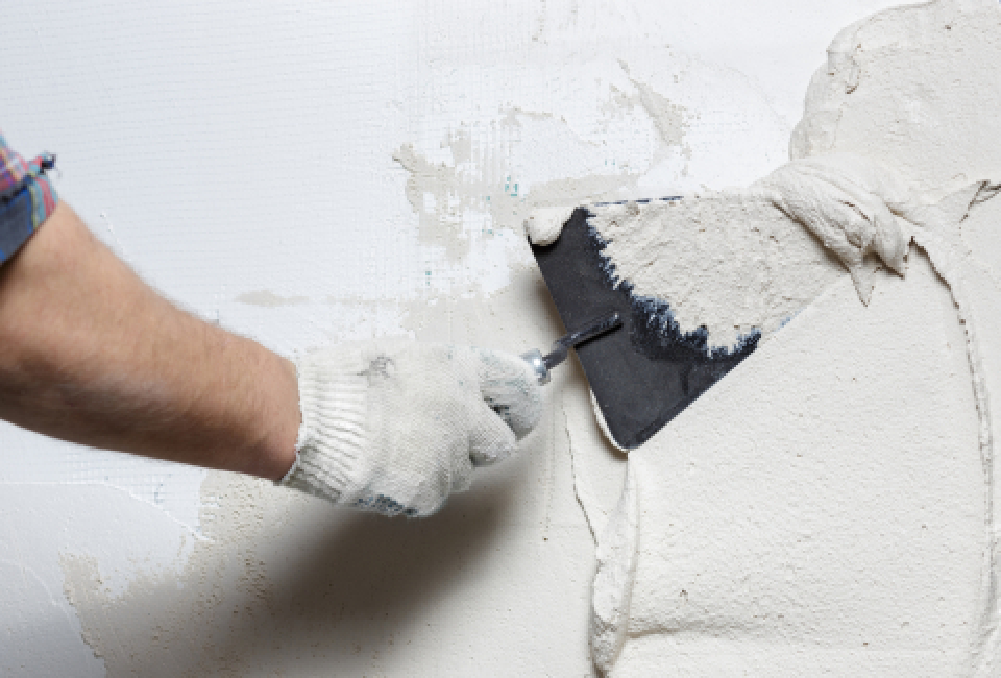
Input: So how far away from us is the trowel at pixel column 635, row 343 in this picture in cm? Roughly is fine. Reply in plain English.
Output: The range from the camera to the trowel at pixel column 635, row 343 is 60 cm.
Input: So how far away from us is the ribbed glove cuff at pixel column 330, row 424 in this picture in cm? Roughly is fine. Reply in plain English.
Output: The range from the camera to the ribbed glove cuff at pixel column 330, row 424 is 52 cm.
Input: So how far away from us is the metal handle shaft at pixel column 566, row 345 in this picture in cm? Roughly is fine. Reply in plain English.
Output: The range from the camera to the metal handle shaft at pixel column 566, row 345 is 59 cm.
Input: So how far away from us is the white knit glove at pixel column 407, row 422 in this picture in cm? Roughly is fine. Reply in plain English.
Output: The range from the camera to the white knit glove at pixel column 407, row 422 is 54 cm.
Input: In the real world, how wide is the metal handle shaft at pixel column 566, row 345 in cm? Roughly is fine. Reply in plain English.
Output: The width across the metal handle shaft at pixel column 566, row 345 works out to 1 cm.
Input: In this image, is the white knit glove at pixel column 407, row 422 narrower than 6 cm? Return a boolean.
Output: false
Input: Okay, and how long is the ribbed glove cuff at pixel column 330, row 424 in cm? Roughly is fine. Reply in plain English.
Output: From one end to the other, the ribbed glove cuff at pixel column 330, row 424 is roughly 8 cm.
